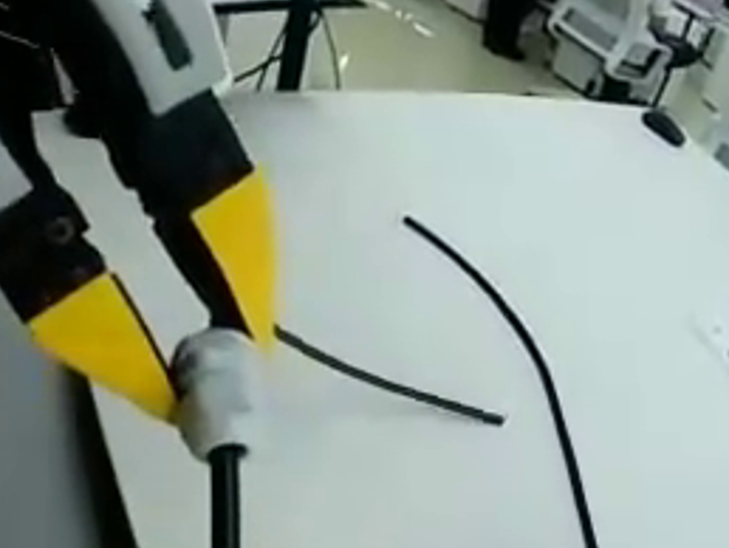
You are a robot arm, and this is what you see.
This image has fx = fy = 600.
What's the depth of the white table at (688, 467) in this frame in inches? 16.7
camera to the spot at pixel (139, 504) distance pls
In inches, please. 11.1
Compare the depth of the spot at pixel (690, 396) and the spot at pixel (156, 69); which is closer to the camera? spot at pixel (156, 69)
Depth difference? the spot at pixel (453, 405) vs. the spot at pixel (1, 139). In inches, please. 11.6
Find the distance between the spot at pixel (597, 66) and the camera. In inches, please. 119.7
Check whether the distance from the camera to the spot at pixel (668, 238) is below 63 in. Yep
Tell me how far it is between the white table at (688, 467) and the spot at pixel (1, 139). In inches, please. 20.0
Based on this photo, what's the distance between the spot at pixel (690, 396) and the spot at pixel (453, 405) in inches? 10.4
